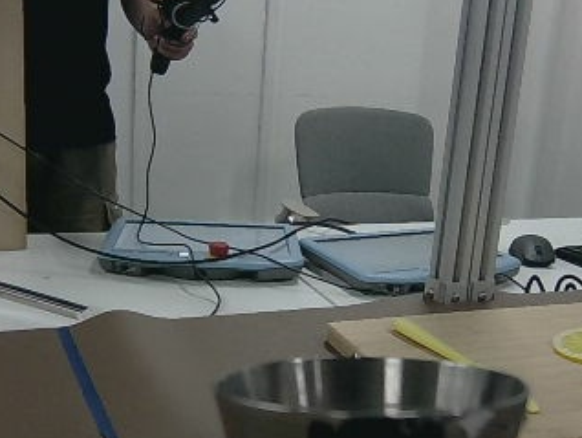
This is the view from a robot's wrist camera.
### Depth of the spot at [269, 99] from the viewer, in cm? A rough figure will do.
281 cm

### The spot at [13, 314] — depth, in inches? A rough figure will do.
40 in

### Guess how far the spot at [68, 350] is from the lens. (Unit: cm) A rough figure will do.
68 cm

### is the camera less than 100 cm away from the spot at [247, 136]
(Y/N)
N

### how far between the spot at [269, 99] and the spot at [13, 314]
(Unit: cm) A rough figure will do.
187 cm

